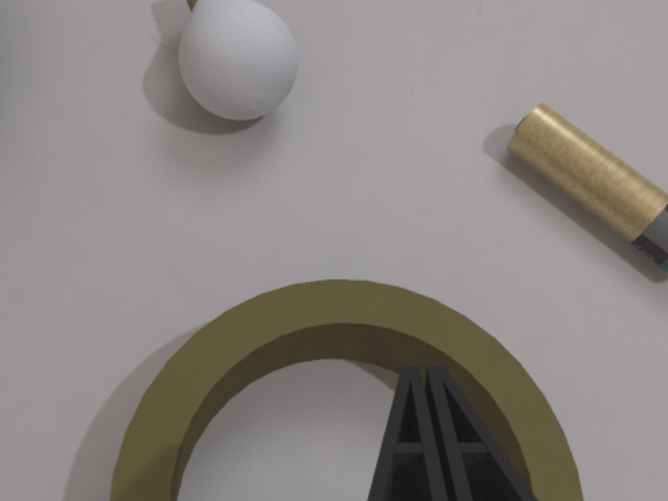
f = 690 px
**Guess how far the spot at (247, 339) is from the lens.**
6.1in

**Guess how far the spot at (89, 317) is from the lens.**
7.0in

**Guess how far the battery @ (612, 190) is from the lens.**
8.0in

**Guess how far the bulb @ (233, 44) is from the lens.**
7.4in

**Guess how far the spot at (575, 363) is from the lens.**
7.5in

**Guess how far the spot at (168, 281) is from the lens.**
7.3in

